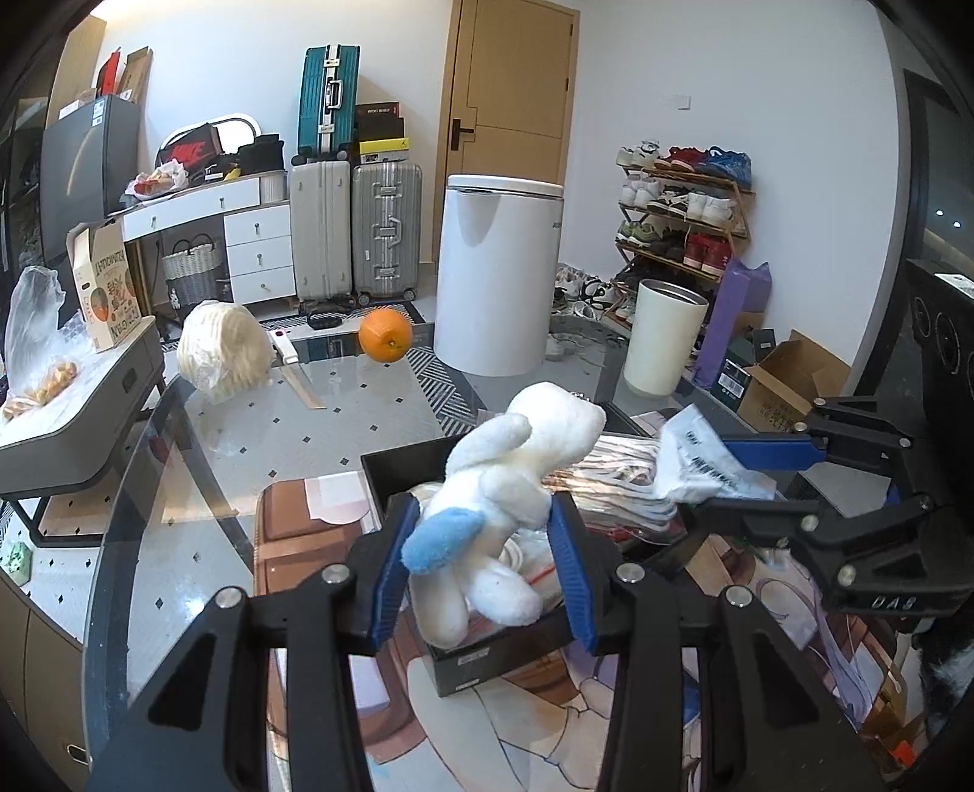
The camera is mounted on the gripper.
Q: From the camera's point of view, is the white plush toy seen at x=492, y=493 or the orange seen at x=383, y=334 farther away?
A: The orange
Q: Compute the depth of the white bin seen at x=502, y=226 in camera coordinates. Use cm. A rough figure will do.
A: 34 centimetres
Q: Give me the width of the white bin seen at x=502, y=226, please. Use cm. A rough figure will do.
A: 13 centimetres
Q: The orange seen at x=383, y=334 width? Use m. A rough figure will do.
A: 0.06 metres
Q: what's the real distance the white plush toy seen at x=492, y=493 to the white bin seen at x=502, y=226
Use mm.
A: 312 millimetres
